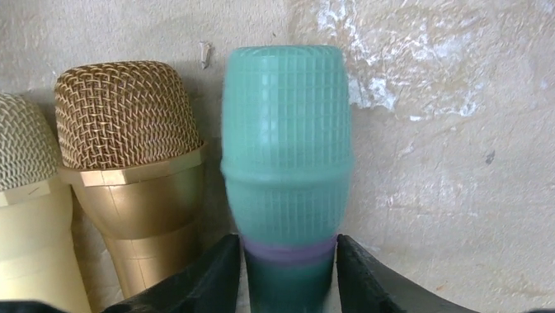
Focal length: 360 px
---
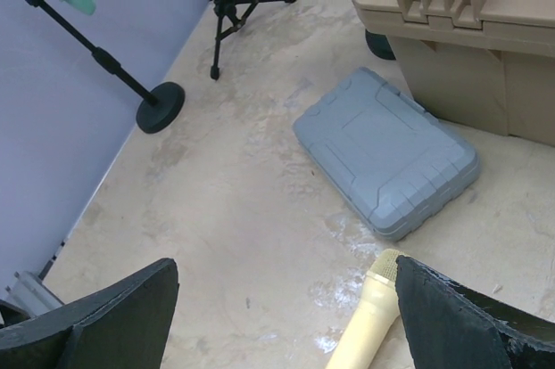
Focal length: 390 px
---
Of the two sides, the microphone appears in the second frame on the right.
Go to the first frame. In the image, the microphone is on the left.
